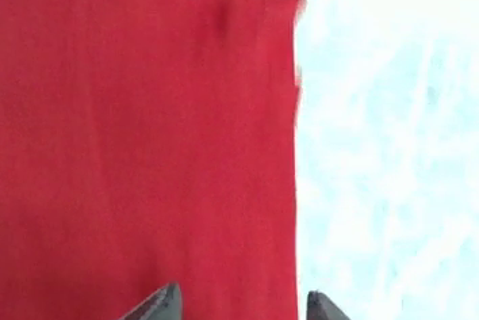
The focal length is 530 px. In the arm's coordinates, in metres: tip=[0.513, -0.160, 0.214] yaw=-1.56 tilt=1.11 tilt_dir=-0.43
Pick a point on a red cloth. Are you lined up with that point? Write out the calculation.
Red cloth: pixel (85, 71)
Where the gripper would land if lowered straight down: (36, 285)
Offset right in the picture ≈ 0.022 m
Offset up in the picture ≈ 0.126 m
Picture right, in the arm's axes = (cos(yaw), sin(yaw)) = (cos(-1.56), sin(-1.56)) = (0.011, -1.000)
Picture up, in the arm's axes = (-sin(yaw), cos(yaw)) = (1.000, 0.011)
Move = offset right · picture right + offset up · picture up = 0.022 · (0.011, -1.000) + 0.126 · (1.000, 0.011) = (0.126, -0.021) m
Goal = tip + move = (0.513, -0.160) + (0.126, -0.021) = (0.639, -0.181) m
Length of the move = √(0.126² + (-0.021)²) = 0.128 m
Lined up (within 0.02 m)? 0.128 ≥ 0.02, so no
